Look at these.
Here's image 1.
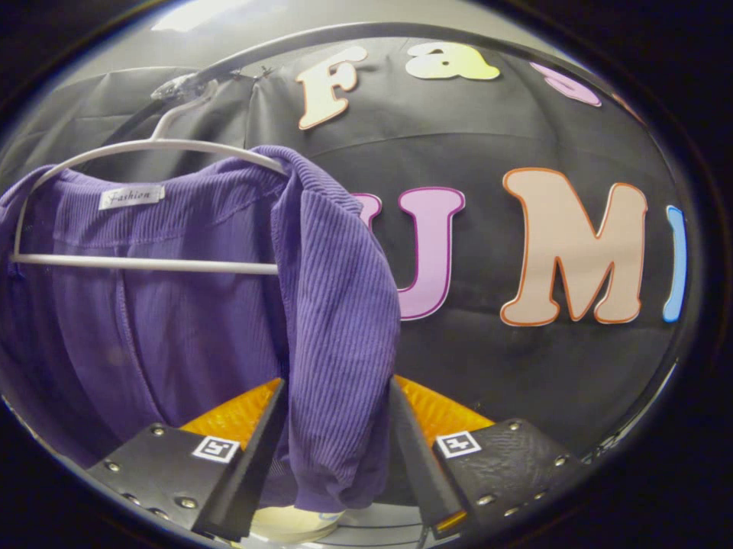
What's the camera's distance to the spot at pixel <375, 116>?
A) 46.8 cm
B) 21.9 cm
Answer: A
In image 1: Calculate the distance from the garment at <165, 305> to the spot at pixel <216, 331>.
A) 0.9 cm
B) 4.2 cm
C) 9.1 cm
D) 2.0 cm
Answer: B
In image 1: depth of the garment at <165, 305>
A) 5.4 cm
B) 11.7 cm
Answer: B
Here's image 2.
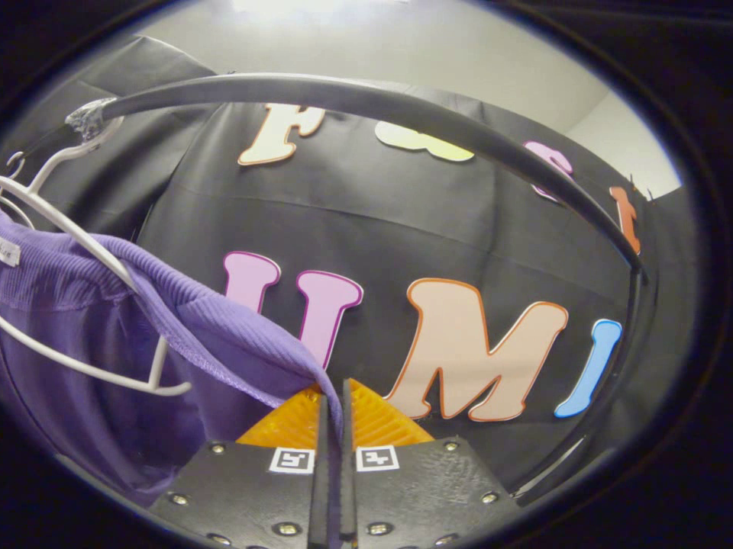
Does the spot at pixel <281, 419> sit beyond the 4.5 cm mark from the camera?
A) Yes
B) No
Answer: A
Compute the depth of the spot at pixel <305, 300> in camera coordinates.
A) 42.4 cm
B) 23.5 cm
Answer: A
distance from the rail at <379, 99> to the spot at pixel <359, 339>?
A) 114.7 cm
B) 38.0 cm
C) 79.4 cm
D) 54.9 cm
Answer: B
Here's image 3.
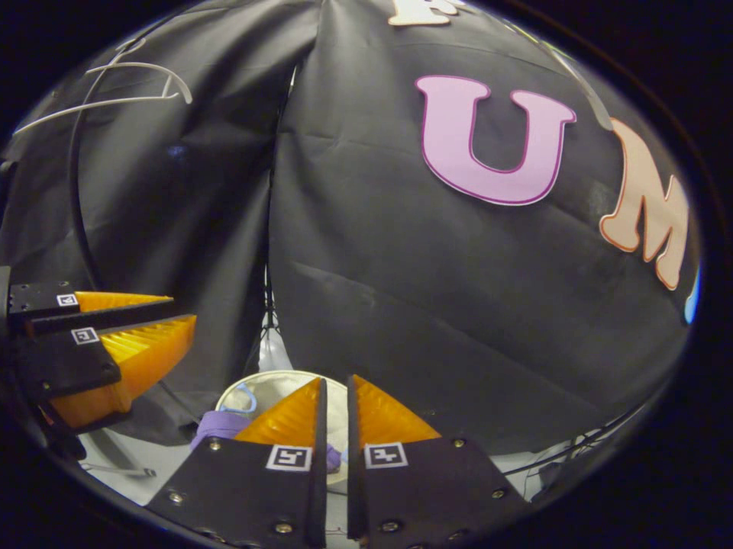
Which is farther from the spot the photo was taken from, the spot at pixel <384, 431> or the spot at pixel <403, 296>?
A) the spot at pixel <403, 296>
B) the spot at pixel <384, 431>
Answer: A
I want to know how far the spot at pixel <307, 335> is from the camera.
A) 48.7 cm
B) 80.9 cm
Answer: B
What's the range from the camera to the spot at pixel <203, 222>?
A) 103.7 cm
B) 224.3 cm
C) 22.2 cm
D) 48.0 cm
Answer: D
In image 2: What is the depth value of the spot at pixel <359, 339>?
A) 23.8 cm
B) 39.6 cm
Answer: B
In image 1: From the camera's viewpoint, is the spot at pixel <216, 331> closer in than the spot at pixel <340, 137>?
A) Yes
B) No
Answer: A
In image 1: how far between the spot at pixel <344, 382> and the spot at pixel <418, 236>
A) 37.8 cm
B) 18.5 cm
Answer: A
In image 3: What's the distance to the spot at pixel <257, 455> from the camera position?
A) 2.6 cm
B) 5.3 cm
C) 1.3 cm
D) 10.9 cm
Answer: B
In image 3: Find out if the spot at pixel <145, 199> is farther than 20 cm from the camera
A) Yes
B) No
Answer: A
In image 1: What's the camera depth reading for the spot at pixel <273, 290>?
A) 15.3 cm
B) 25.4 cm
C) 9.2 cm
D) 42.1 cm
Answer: A
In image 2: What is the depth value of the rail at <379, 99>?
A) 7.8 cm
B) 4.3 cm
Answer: A
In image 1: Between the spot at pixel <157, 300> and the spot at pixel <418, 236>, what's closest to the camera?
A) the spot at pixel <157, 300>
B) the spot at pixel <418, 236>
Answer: A
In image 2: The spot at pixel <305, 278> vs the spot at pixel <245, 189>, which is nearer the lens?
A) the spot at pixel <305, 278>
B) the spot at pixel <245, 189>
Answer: A
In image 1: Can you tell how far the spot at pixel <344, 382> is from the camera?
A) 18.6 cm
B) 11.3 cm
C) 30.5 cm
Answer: B
